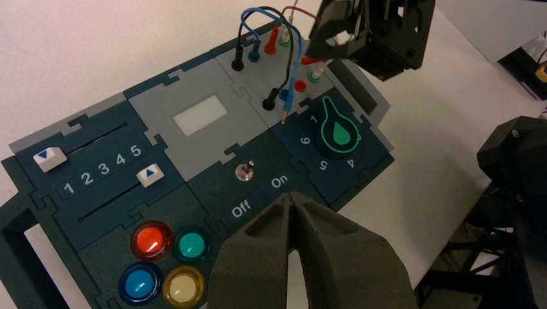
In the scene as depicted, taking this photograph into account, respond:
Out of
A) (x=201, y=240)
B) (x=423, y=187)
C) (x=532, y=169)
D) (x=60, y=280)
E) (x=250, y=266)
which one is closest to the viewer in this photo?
(x=250, y=266)

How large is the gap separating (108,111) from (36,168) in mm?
73

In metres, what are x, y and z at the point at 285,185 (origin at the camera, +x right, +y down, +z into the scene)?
(0.012, 0.028, 0.275)

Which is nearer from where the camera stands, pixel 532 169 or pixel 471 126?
pixel 532 169

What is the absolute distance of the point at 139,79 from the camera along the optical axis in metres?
0.363

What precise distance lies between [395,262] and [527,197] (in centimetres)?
34.9

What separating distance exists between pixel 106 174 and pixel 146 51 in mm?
212

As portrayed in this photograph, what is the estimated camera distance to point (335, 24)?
0.210m

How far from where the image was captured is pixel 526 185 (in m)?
0.311

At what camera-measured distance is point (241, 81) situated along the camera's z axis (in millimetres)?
299

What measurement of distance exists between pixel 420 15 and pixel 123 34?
0.364 meters

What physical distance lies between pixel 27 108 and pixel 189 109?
0.208 m

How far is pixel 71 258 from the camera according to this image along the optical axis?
216mm

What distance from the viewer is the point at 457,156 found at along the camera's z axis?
438mm

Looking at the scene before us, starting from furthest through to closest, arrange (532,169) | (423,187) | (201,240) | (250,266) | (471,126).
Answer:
(471,126) → (423,187) → (532,169) → (201,240) → (250,266)

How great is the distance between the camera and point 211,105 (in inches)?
11.16

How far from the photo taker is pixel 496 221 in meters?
0.326

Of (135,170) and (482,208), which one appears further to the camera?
(482,208)

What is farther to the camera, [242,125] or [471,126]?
[471,126]

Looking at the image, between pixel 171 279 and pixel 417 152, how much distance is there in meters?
0.378

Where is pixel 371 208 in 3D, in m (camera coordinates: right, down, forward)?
(0.134, 0.070, 0.378)

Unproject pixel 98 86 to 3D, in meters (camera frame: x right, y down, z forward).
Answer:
(-0.219, -0.088, 0.348)

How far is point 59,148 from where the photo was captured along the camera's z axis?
0.766 feet
